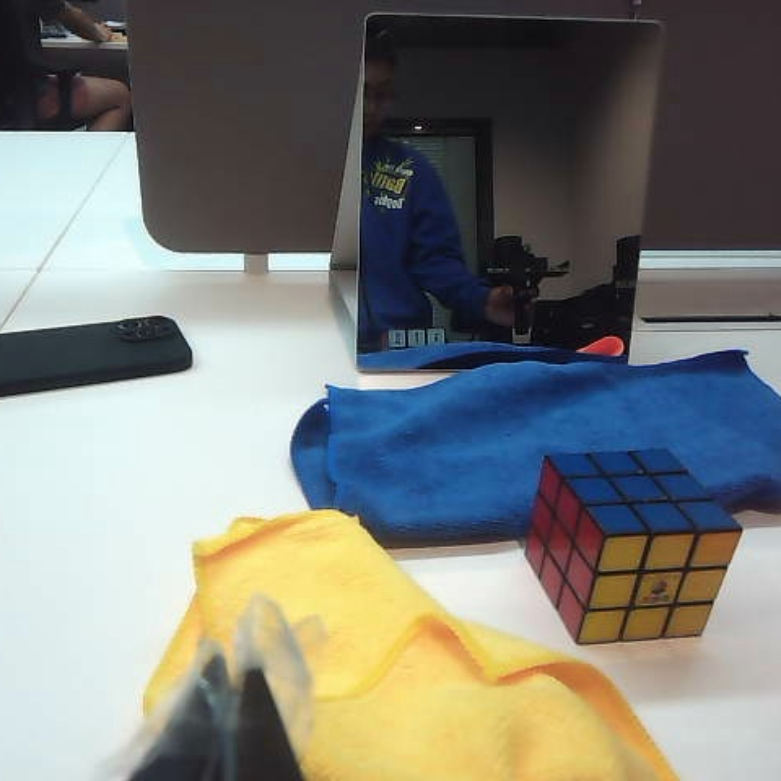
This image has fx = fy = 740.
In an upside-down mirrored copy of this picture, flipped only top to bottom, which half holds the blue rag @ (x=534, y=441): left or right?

right

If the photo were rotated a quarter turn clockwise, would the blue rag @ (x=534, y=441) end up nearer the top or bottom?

bottom

